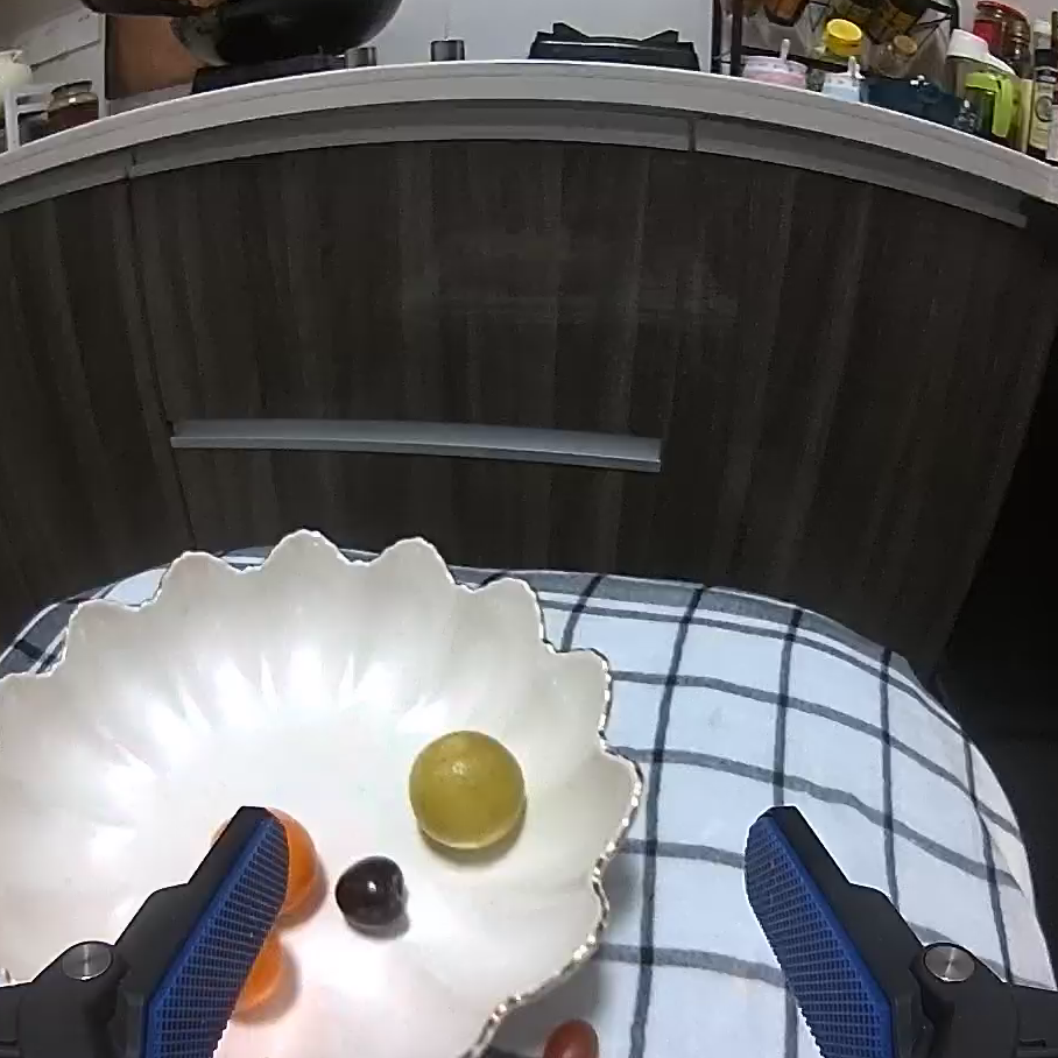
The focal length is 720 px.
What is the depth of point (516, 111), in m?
0.532
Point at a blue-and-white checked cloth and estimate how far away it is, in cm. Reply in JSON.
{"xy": [742, 704], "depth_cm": 36.3}
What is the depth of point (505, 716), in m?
0.327
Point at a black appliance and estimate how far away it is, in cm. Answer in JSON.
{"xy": [562, 41], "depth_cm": 63.5}
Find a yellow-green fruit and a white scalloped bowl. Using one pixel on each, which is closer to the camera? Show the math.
Yellow-green fruit: at (464, 782), depth ≈ 27.1 cm
White scalloped bowl: at (296, 683), depth ≈ 35.8 cm
Depths: 27.1 < 35.8
Closer to the camera: yellow-green fruit
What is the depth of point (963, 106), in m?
0.507
